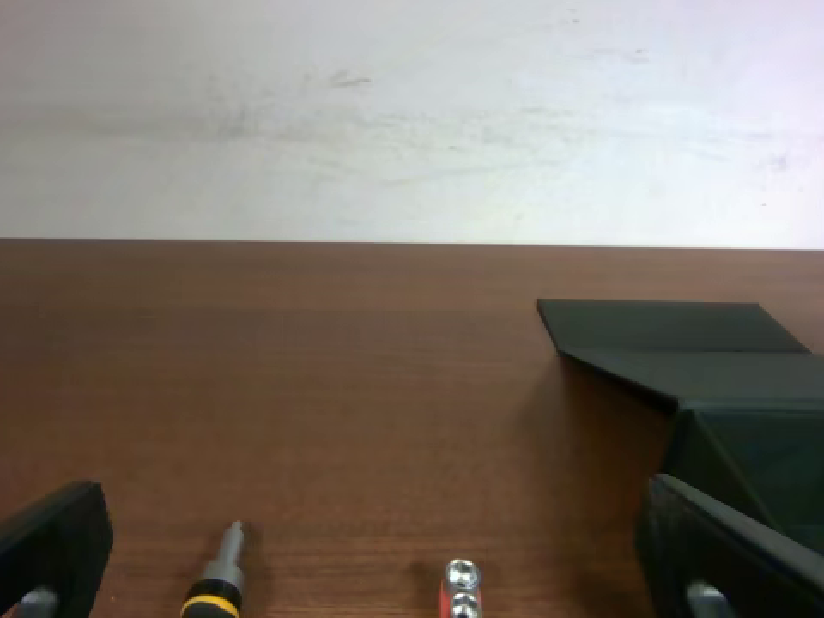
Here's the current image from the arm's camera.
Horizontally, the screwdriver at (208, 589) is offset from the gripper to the left.
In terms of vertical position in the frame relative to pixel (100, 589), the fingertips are further up.
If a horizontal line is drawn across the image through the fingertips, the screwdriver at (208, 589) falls below it.
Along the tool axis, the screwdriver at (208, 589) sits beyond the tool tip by 9.1 centimetres.
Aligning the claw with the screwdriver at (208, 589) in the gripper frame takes 7.2 centimetres left and 14.2 centimetres down.
